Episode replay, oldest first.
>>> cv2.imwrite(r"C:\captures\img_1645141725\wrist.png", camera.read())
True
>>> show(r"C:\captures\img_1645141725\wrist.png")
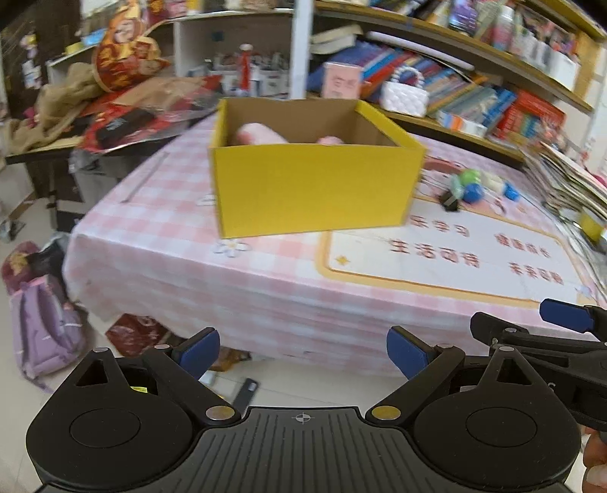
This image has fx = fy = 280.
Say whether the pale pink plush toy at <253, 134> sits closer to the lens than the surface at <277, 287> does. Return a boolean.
False

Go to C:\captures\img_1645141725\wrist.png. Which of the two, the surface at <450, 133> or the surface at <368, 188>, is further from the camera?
surface at <450, 133>

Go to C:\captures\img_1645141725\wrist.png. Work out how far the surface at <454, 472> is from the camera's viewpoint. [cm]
3.7

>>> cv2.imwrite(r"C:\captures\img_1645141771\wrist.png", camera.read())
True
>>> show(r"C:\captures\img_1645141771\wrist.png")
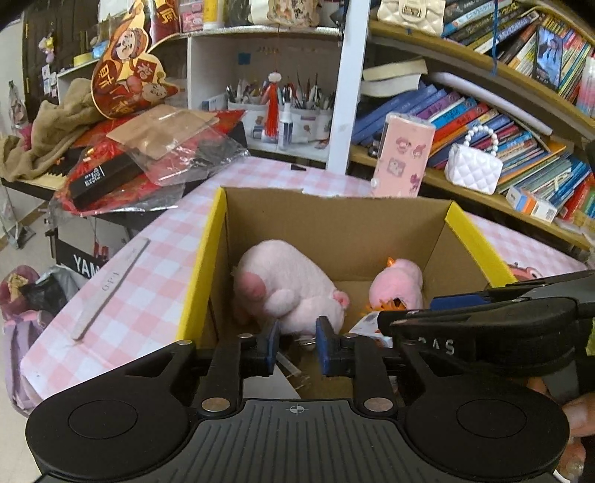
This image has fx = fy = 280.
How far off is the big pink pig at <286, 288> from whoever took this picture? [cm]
22.0

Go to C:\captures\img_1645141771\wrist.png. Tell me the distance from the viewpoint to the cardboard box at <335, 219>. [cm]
26.1

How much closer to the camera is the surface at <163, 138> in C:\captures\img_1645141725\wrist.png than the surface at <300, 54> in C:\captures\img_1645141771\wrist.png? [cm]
14.2

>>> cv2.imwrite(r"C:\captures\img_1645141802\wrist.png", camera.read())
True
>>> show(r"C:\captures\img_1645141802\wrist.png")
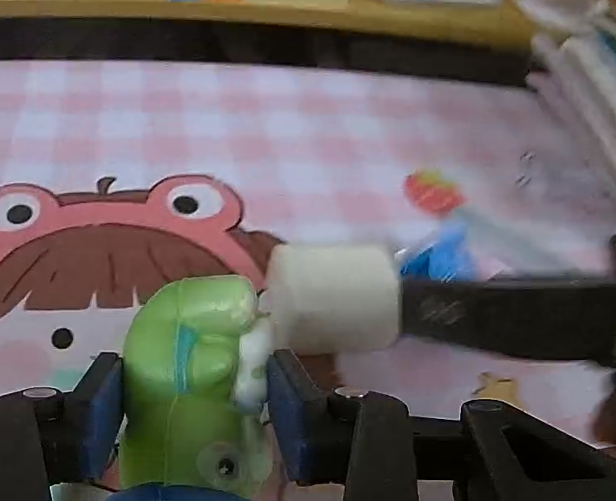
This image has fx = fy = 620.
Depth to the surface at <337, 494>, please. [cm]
22.3

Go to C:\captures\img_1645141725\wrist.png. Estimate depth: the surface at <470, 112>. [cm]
66.5

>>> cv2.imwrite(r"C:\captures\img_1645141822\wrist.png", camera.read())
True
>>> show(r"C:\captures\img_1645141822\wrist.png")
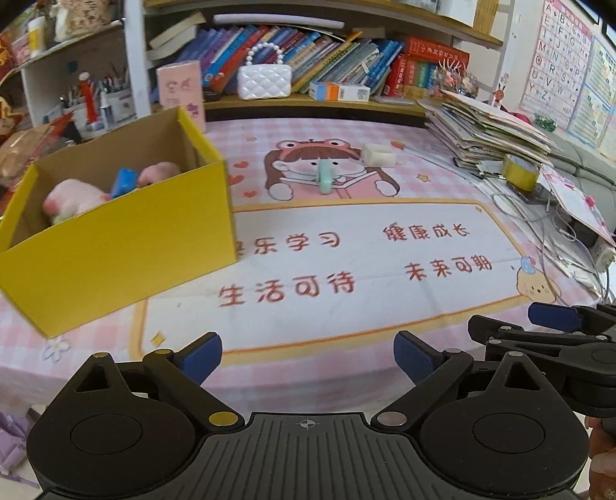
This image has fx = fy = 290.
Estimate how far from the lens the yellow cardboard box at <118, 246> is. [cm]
20.0

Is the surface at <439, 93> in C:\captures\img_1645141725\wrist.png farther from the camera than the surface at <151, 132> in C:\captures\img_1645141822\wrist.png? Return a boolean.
True

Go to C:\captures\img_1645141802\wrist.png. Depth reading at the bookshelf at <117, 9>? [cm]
40.5

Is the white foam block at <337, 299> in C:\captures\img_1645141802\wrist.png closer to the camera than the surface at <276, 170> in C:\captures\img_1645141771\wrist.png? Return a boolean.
True

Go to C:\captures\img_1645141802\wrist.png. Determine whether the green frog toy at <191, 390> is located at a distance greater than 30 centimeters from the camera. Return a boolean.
False

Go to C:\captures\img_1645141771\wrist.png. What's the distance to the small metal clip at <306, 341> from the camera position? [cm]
23.2

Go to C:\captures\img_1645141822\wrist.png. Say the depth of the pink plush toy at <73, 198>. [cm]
25.9

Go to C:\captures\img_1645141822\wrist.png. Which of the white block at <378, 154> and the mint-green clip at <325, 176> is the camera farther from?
white block

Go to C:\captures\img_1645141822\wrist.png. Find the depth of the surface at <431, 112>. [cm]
64.4

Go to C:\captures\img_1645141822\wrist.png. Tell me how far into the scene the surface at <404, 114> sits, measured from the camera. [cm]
66.5

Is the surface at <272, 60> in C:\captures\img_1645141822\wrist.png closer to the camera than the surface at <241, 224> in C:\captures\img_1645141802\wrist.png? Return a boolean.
False

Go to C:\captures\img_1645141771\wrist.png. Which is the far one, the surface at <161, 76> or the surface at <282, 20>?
surface at <161, 76>

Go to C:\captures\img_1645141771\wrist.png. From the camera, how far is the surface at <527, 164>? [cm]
46.0

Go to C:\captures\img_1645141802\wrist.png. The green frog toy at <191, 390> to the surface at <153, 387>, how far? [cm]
0.9

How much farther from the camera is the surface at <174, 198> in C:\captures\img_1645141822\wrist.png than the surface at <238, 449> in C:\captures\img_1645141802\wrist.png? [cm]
6.9

